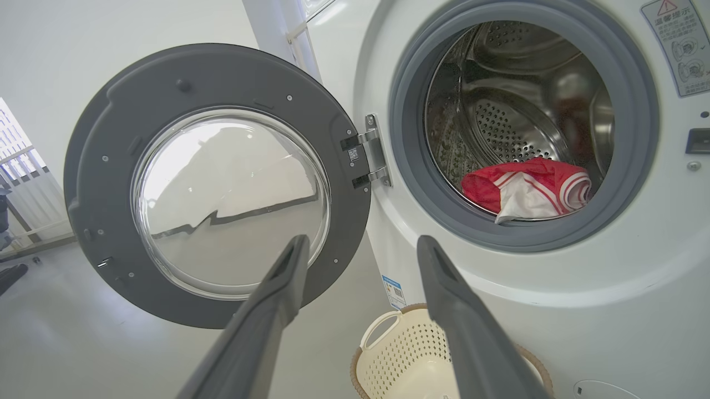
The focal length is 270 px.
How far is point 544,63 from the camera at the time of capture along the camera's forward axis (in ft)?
1.54

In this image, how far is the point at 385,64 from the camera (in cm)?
38.7

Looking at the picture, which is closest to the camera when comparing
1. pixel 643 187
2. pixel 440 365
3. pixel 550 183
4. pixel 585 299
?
pixel 643 187

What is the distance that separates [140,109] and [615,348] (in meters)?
0.63

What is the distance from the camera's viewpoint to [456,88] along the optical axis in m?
0.57

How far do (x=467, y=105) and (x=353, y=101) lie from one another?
0.29 meters

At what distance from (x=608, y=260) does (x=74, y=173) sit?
64.1cm

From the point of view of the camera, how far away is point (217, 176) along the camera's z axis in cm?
37.1

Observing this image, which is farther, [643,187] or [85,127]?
[85,127]

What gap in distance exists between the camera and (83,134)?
1.034ft

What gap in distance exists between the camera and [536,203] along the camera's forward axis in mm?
409

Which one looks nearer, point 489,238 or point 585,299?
point 585,299

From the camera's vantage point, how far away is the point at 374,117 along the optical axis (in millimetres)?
443

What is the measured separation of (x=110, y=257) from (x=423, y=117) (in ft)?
1.63

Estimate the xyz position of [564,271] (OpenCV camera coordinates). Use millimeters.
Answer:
(259, 91, 323)

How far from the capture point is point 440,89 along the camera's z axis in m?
0.54

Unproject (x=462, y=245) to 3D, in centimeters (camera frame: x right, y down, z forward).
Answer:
(17.5, 7.6, 43.1)

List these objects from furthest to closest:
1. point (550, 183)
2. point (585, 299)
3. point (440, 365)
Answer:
point (440, 365) > point (550, 183) > point (585, 299)

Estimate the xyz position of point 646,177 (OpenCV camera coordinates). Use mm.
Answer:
(263, -18, 229)

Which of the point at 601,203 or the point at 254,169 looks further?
the point at 254,169

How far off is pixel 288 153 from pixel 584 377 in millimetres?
507

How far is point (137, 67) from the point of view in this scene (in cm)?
31.0

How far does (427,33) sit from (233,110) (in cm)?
26.6
